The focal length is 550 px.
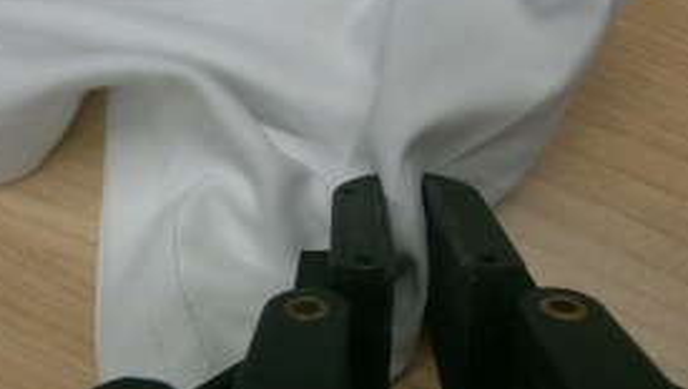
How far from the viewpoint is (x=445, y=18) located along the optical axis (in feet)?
0.319

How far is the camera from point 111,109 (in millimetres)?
114

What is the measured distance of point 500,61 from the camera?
0.094 meters

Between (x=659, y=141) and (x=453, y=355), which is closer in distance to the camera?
(x=453, y=355)

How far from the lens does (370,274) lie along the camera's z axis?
7.3 centimetres

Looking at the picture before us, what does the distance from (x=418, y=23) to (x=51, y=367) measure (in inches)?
4.07

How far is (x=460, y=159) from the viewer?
0.320 feet

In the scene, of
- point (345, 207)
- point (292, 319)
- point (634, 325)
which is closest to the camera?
point (292, 319)

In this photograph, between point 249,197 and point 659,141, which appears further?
point 659,141

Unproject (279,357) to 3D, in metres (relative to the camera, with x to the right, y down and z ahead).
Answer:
(-0.007, 0.018, 0.061)

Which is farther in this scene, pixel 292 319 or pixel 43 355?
pixel 43 355

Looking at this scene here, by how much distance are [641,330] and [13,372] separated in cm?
13.1

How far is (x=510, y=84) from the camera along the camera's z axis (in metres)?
0.093

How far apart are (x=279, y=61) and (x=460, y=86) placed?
0.038 m

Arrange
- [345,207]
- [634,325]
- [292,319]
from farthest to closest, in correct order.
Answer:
[634,325], [345,207], [292,319]

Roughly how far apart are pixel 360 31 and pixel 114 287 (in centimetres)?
6.9

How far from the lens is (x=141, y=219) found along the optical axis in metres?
0.104

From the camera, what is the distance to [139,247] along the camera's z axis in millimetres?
100

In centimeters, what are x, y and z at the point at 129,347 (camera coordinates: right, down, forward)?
(-3.7, 2.6, 9.5)

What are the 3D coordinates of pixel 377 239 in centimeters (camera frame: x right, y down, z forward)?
(0.5, 0.6, 7.9)

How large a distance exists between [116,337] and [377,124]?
59mm

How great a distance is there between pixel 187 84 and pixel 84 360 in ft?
0.196

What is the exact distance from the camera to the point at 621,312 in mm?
110
